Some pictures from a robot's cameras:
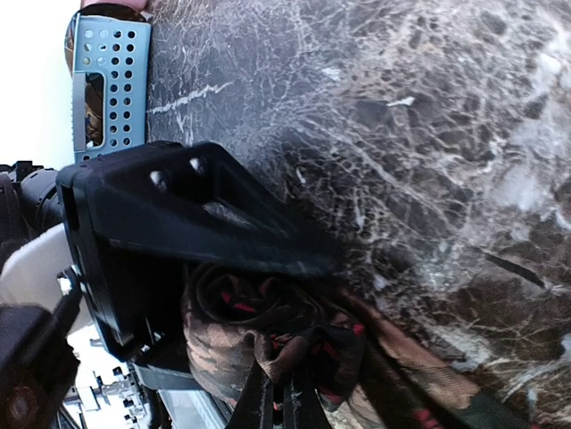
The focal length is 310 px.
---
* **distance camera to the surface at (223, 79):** 15.5 cm
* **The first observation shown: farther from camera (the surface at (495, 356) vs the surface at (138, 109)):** The surface at (138, 109)
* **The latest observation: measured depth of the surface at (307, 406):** 6.5 cm
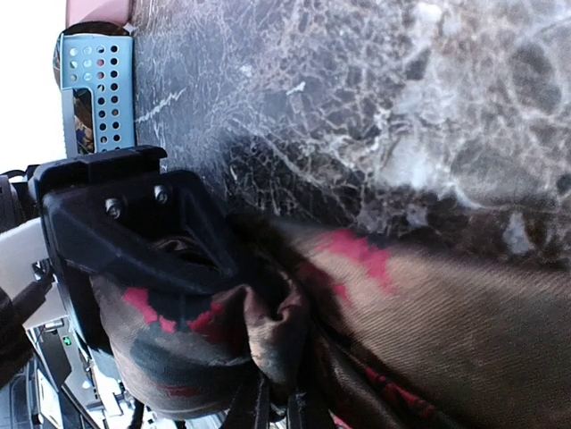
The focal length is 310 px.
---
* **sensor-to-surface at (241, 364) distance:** 8.0 cm
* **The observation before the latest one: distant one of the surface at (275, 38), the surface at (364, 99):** The surface at (275, 38)
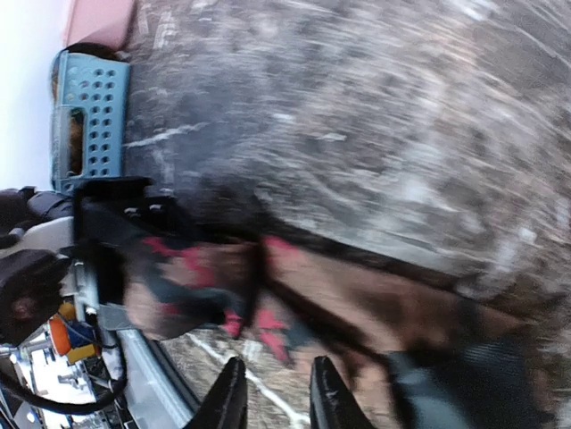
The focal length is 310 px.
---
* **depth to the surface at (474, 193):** 8.2 cm
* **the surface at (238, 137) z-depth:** 16.5 cm
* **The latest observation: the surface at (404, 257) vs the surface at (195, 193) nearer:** The surface at (404, 257)
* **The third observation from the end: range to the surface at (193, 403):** 33.8 cm
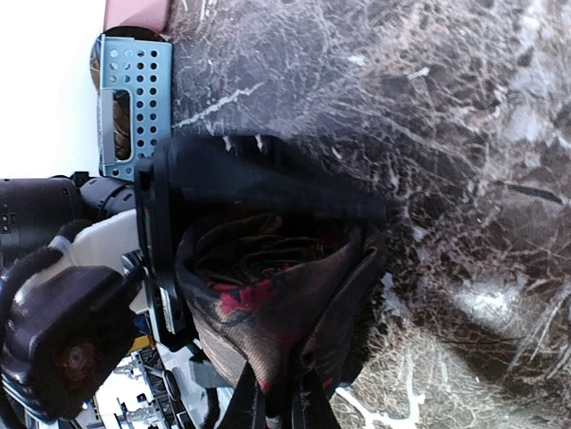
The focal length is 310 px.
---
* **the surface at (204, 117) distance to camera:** 24.4 cm
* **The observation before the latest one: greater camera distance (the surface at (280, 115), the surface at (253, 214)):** The surface at (253, 214)
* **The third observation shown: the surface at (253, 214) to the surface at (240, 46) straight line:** 9.7 cm
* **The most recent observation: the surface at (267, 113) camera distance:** 16.6 cm
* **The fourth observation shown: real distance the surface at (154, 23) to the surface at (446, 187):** 37.9 cm
